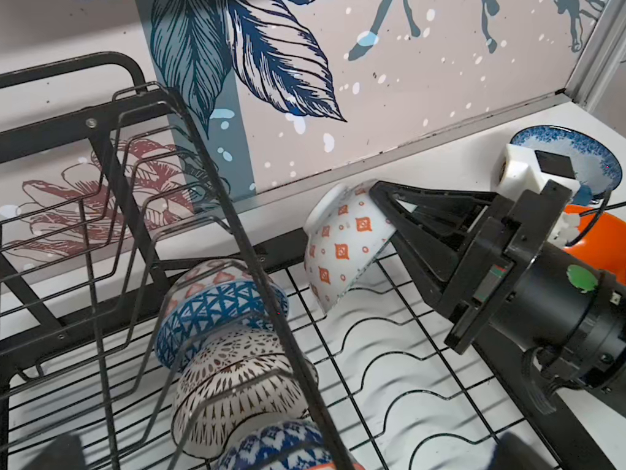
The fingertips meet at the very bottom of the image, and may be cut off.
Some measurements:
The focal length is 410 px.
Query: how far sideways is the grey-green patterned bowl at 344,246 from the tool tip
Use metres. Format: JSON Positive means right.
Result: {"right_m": 0.042}
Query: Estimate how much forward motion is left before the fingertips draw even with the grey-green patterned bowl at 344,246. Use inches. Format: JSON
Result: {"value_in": 7.2}
